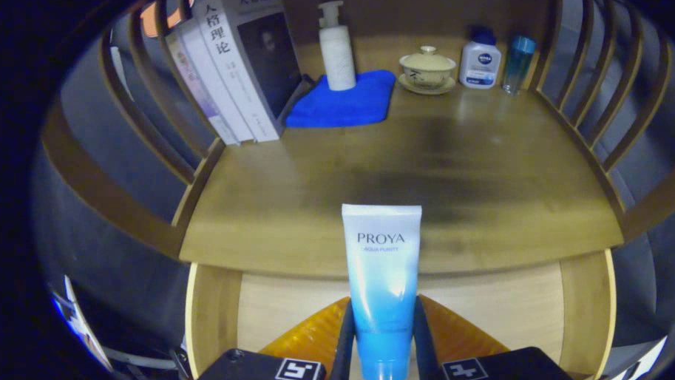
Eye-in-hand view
In camera coordinates, the white pump bottle at (338, 48) has a depth of 289 mm.
The camera sees the folded blue cloth at (347, 103) at a depth of 316 mm.
The pulled-out wooden drawer at (210, 310) lies at roughly 244 mm from the camera.
By my estimate, the blue-and-white cosmetic tube at (381, 285) is 105 mm from the camera.
Measured from the camera, the closer of the small white-and-blue bottle at (480, 61) and the wooden countertop at (483, 187) is the wooden countertop.
By my estimate, pixel (428, 69) is 274 mm from the camera.
Pixel (491, 138) is at a depth of 249 mm.
